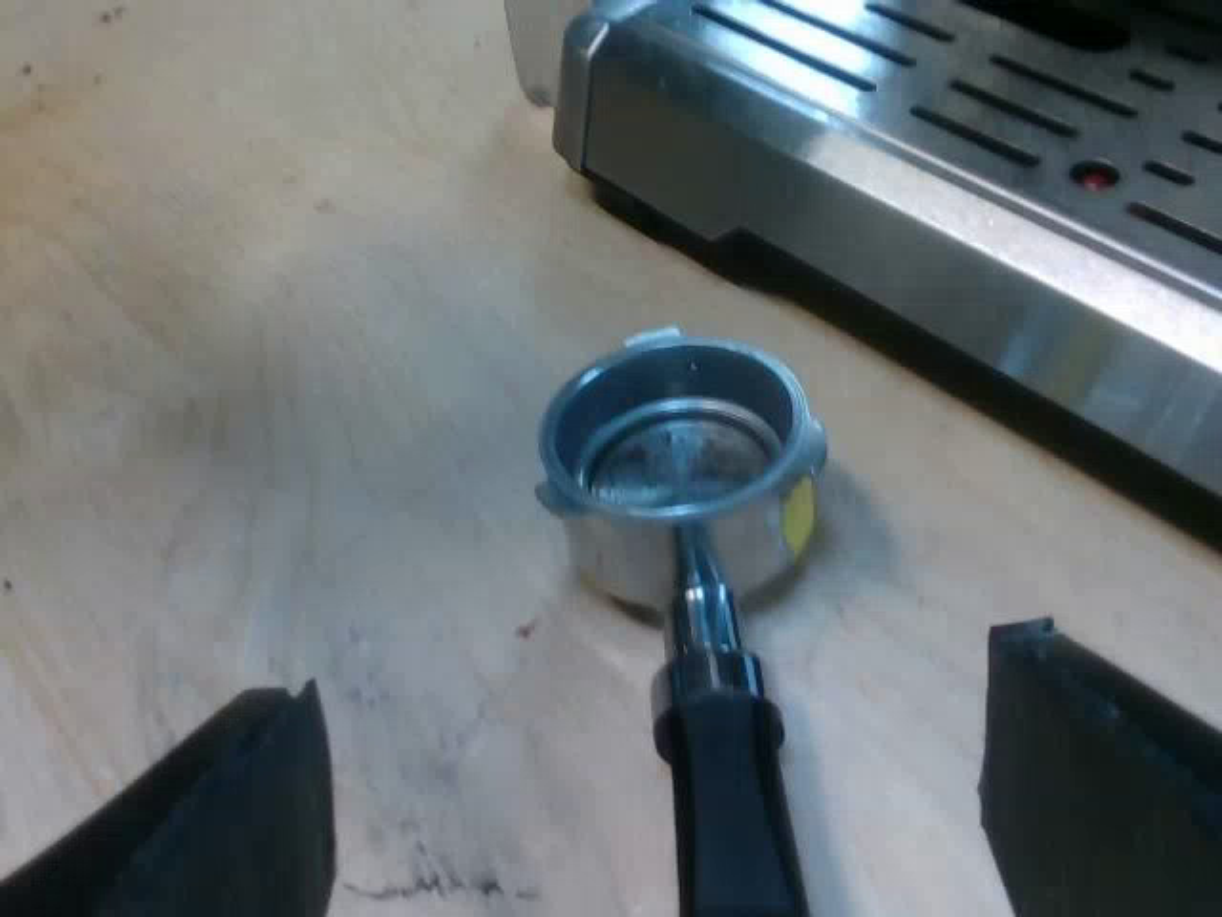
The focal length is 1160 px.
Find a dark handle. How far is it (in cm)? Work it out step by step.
Location: (718, 740)
Opposite edges: (674, 817), (785, 801)
Apparent size = √((785 - 674)² + (817 - 801)²) = 112 px
Actual size ≈ 2.1 cm
Distance = focal length × actual size / apparent size = 1160 × 2.1 / 112 = 21.8 cm
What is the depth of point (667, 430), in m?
0.279
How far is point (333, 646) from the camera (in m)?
0.274
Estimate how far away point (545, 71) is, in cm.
40.4
